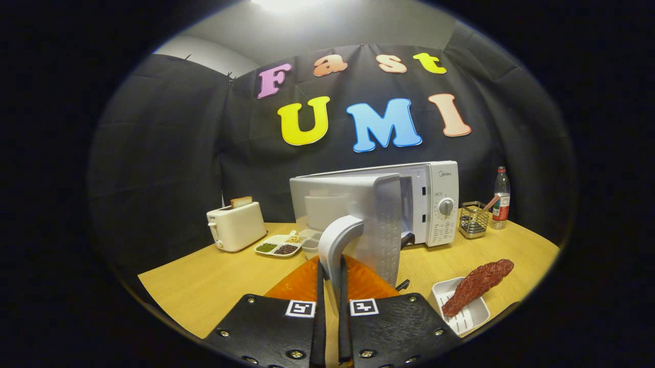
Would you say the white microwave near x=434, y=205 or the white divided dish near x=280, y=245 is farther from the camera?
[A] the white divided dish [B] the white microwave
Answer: [A]
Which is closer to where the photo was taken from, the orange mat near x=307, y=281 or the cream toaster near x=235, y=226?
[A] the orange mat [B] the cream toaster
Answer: [A]
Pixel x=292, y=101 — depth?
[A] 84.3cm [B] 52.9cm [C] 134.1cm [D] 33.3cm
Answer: [A]
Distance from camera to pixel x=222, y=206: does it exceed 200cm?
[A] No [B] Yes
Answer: [A]
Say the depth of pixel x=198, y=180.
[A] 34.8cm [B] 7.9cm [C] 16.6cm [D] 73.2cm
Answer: [D]
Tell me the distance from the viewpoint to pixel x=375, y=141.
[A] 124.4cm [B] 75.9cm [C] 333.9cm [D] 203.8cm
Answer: [B]
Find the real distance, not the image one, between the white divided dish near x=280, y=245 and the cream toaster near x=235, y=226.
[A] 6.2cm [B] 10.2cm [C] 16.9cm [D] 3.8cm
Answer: [C]
